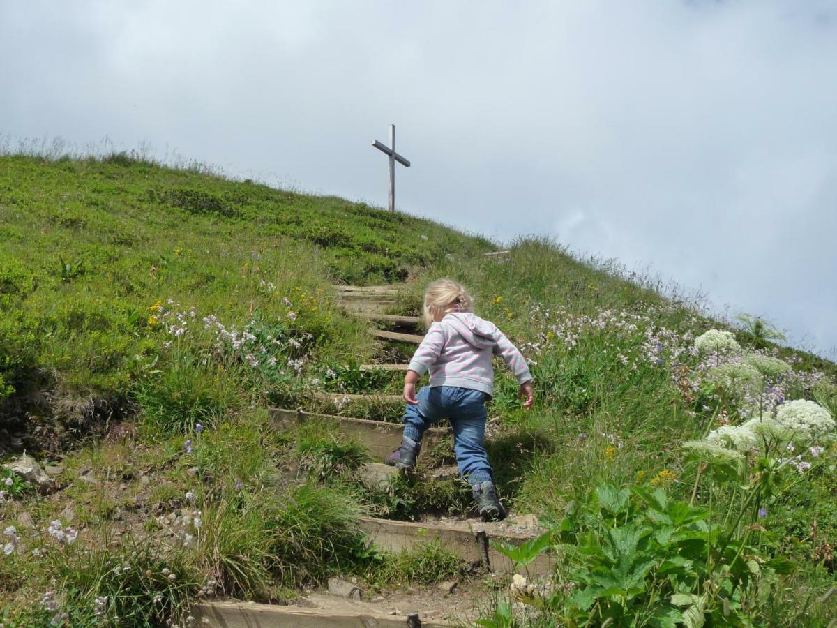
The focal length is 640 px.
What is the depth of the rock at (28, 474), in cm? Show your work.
Endpoints: (12, 460), (52, 486)
True size ~ 28.9 cm
Size in pixels = sqrt((52 - 12)**2 + (486 - 460)**2) = 48 px
Depth = focal length * true size / size in pixels = 640 * 28.9 / 48 = 385.3 cm
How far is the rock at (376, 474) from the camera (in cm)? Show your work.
Endpoints: (358, 476), (398, 476)
True size ~ 28.8 cm
Size in pixels = 398 - 358 = 40 px
Depth = focal length * true size / size in pixels = 640 * 28.8 / 40 = 460.8 cm
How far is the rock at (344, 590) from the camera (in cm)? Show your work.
Endpoints: (327, 584), (361, 592)
True size ~ 19.7 cm
Size in pixels = sqrt((361 - 327)**2 + (592 - 584)**2) = 35 px
Depth = focal length * true size / size in pixels = 640 * 19.7 / 35 = 360.2 cm
